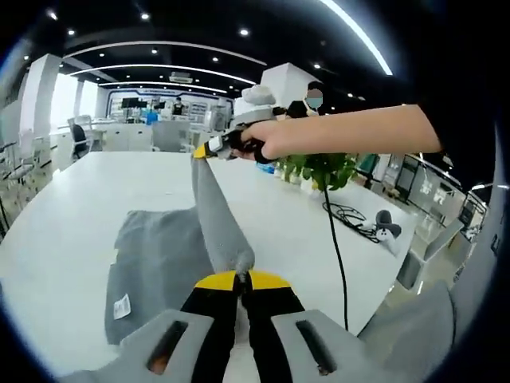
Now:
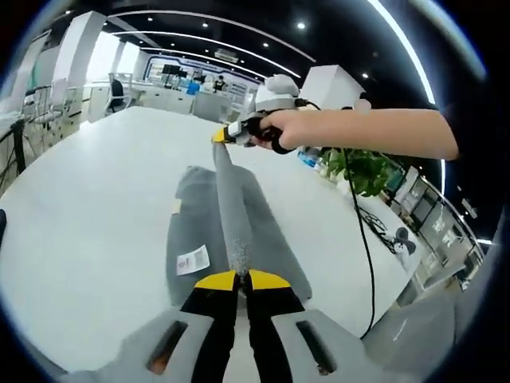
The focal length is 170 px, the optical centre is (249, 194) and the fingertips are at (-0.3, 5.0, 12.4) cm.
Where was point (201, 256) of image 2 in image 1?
[127, 302]
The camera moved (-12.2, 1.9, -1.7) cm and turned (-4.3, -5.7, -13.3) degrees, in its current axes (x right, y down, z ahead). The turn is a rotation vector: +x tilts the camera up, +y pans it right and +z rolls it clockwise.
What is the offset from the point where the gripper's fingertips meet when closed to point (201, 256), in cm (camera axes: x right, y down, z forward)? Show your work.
In image 1: (127, 302)
Lens distortion: too large to triangulate
Depth ≈ 19.9 cm
Right of the camera ≈ -6.1 cm
Down from the camera ≈ 7.8 cm
Offset = (right, down, depth) - fingertips = (-6.1, 7.8, 19.9) - (-0.3, 5.0, 12.4) = (-5.8, 2.8, 7.5) cm
Would closing now pinch that exact spot? no
